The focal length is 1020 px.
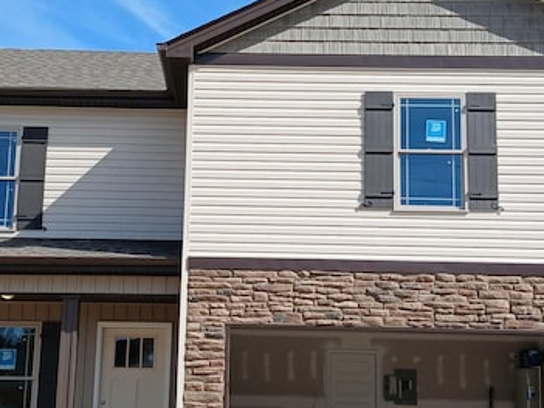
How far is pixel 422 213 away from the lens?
42.1 ft

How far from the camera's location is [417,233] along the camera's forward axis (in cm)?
1278

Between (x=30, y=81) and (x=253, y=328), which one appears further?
(x=30, y=81)

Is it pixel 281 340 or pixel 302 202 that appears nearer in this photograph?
pixel 302 202

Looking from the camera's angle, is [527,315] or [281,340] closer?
[527,315]

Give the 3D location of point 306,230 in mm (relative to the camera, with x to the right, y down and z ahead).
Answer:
(425, 329, 12784)

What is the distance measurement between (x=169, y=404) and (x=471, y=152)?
5.45m

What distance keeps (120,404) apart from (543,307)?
19.7ft

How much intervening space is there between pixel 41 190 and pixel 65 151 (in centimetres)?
69

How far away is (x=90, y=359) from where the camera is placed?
1451 cm

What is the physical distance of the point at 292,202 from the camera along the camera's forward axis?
42.1 ft

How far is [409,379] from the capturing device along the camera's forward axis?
694 inches

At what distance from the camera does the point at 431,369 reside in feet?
57.8

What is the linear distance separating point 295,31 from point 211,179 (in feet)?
7.34

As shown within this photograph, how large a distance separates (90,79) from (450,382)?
25.9ft

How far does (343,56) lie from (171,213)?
3.49 meters

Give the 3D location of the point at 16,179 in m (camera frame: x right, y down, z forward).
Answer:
(-3.71, -0.36, 14.74)

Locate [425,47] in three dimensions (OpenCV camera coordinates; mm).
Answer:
(1980, -2022, 13269)

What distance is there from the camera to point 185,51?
512 inches

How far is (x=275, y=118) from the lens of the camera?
13078mm

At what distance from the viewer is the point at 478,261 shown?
12.7 m
